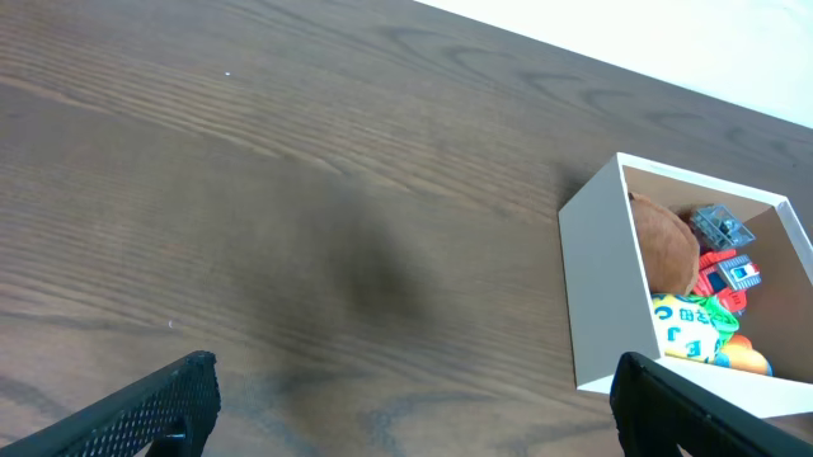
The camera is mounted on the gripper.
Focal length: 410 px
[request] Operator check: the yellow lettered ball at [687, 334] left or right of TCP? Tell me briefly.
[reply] Hmm, right.
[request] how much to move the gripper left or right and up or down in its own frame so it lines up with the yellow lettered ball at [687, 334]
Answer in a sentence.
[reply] Move the gripper 0.208 m right and 0.132 m down.
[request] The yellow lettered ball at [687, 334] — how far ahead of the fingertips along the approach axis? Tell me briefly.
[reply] About 0.169 m along the axis.
